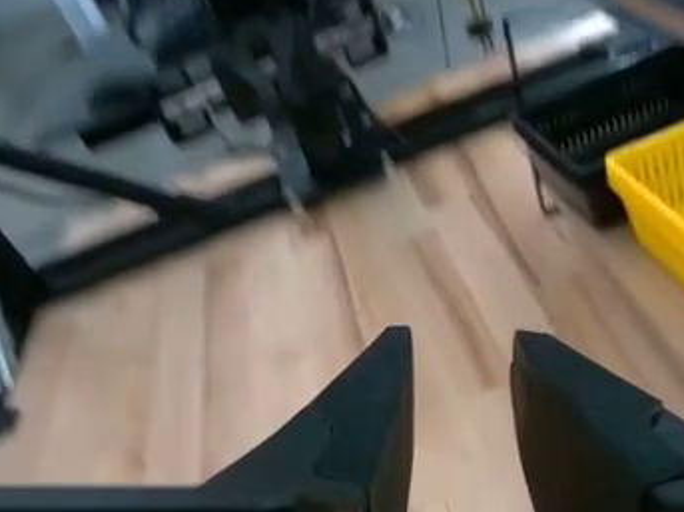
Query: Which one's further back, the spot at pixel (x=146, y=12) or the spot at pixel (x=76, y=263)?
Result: the spot at pixel (x=76, y=263)
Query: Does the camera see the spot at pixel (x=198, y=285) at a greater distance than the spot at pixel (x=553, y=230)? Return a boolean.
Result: true
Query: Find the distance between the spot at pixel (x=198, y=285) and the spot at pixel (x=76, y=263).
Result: about 174 mm
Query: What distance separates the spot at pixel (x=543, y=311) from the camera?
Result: about 469 mm
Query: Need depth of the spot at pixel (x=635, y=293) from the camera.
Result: about 449 mm
